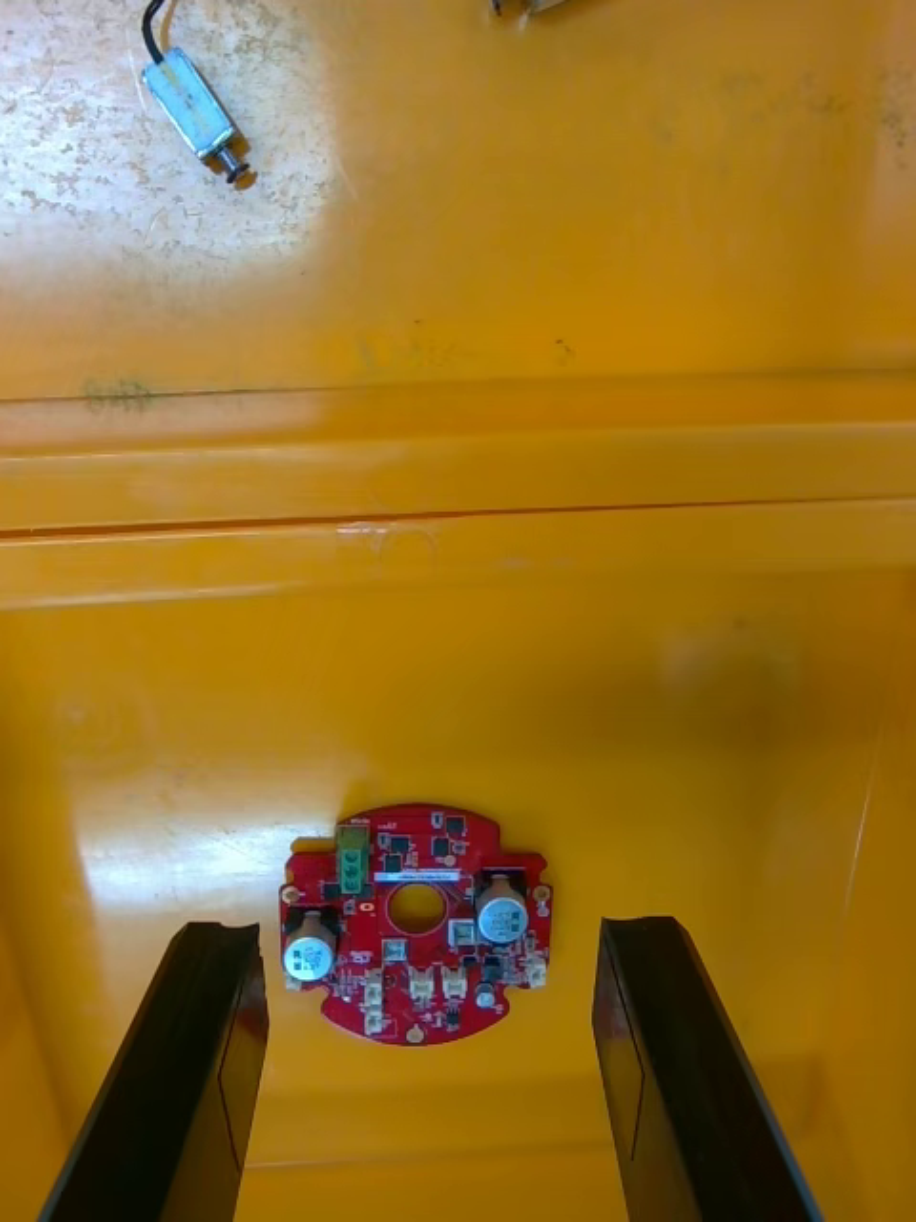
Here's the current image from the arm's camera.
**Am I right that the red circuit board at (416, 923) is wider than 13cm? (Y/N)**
N

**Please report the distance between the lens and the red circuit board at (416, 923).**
10.0in

